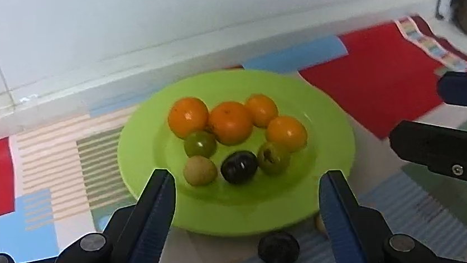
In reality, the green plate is 21.2cm wide.
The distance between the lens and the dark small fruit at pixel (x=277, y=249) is 21.3cm.
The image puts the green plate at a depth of 25.6cm.
